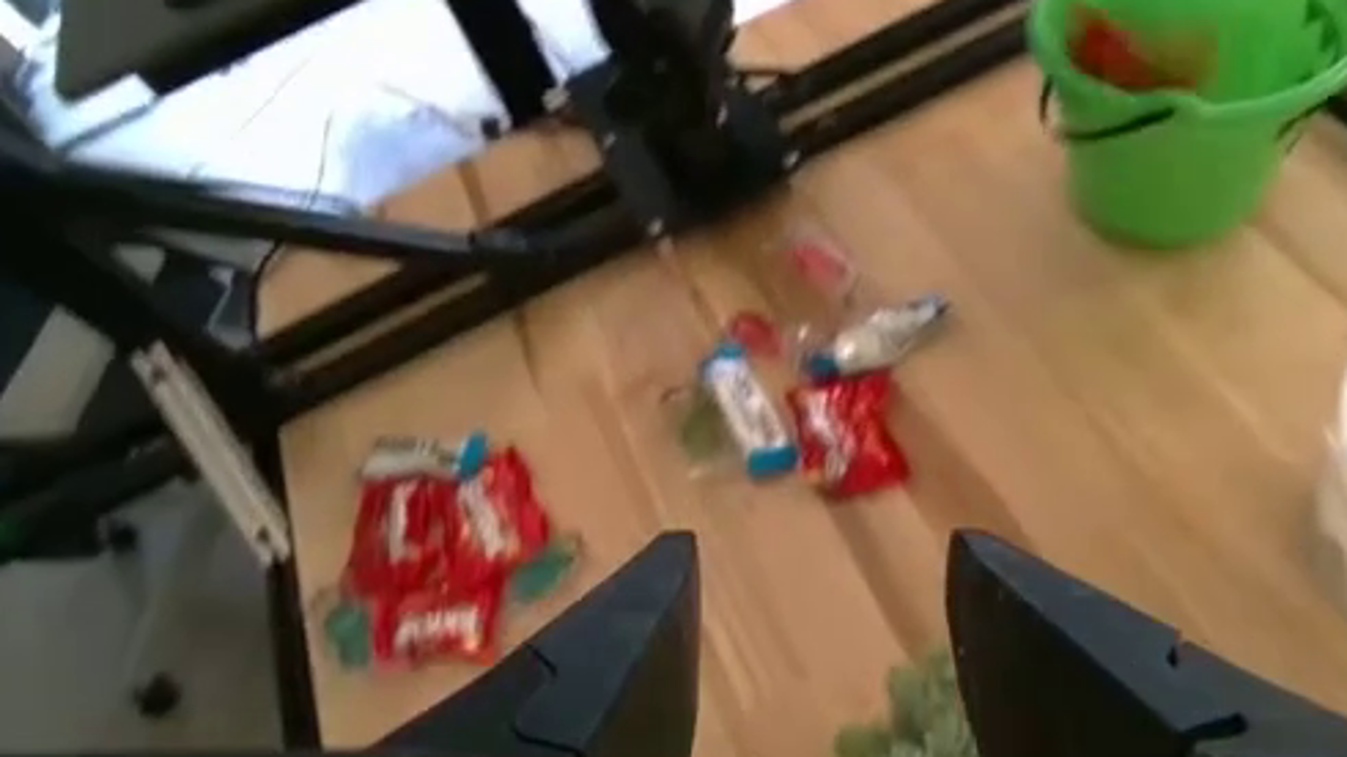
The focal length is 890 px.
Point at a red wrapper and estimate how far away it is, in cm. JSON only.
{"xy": [854, 459], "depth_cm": 50.6}
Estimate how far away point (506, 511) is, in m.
0.546
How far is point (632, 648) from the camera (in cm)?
7.2
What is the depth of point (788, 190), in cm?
64.5
